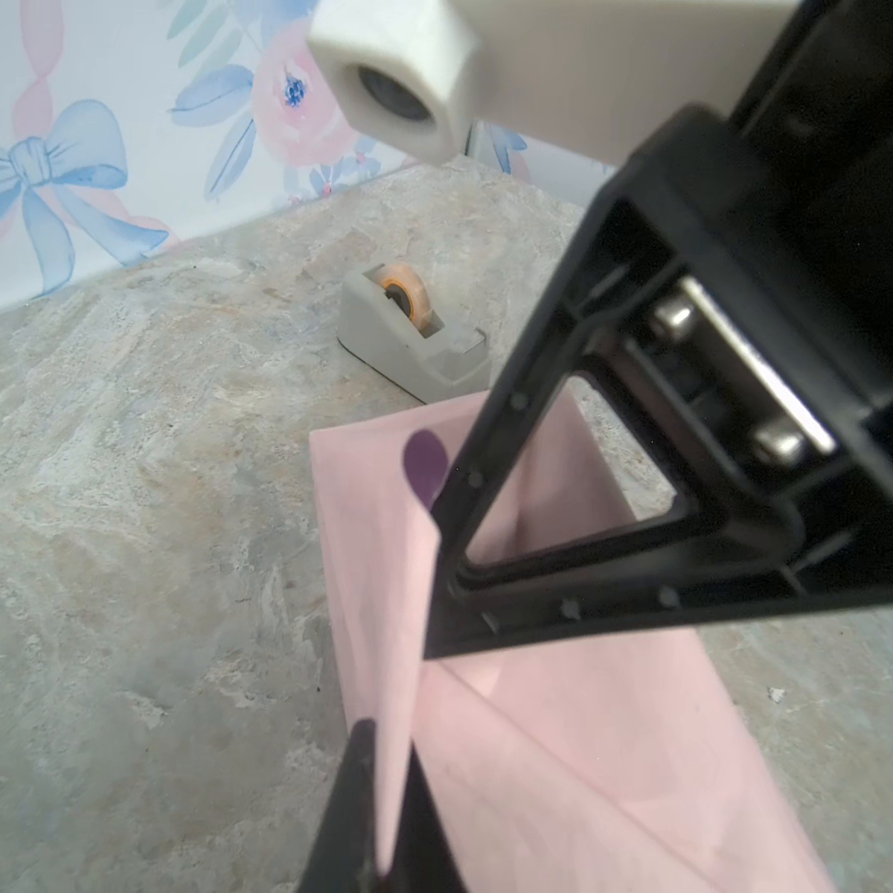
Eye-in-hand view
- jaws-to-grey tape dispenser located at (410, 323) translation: 16 millimeters right / 8 millimeters up / 280 millimeters forward
